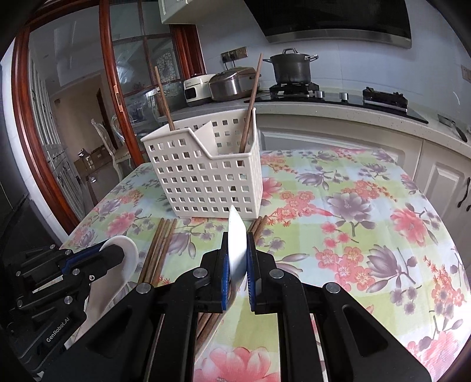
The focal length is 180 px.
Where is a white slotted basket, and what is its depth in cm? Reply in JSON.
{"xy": [202, 175], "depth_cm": 23.5}
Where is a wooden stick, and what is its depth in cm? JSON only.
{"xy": [254, 93], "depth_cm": 23.3}
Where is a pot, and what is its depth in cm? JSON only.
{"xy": [291, 68], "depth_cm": 67.7}
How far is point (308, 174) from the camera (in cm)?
34.9
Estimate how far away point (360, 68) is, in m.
0.676
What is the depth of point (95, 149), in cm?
430.9
